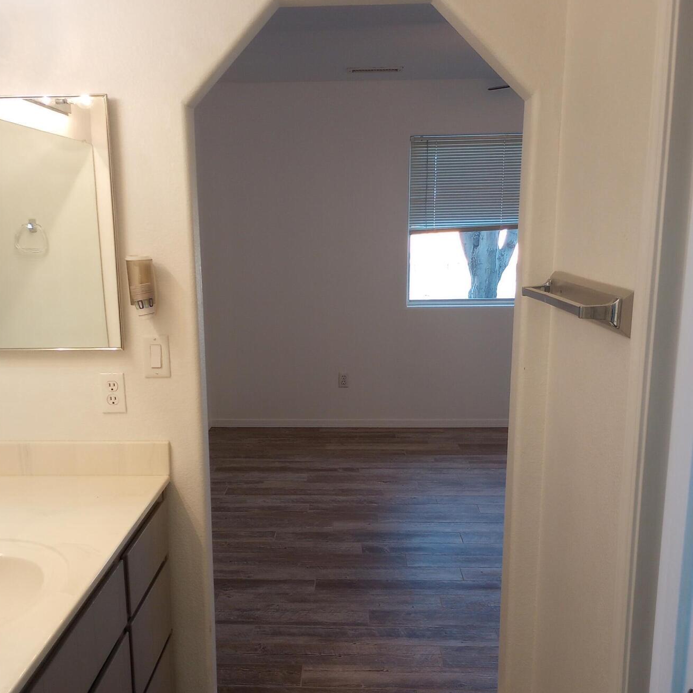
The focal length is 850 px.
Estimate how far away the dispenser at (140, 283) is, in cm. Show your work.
Edges: (138, 258), (144, 315)
Physical size ≈ 15.3 cm
Apparent size = √((144 − 138)² + (315 − 258)²) = 57 px
Distance from the camera = focal length × physical size ÷ apparent size = 850 × 15.3 ÷ 57 = 228.2 cm
